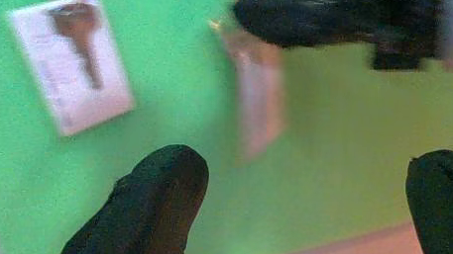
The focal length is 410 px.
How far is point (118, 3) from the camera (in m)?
0.21
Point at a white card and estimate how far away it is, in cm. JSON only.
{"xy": [78, 106], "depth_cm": 22.3}
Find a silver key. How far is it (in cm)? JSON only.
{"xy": [75, 22], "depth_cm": 20.5}
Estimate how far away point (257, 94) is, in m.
0.27
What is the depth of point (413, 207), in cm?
9.8
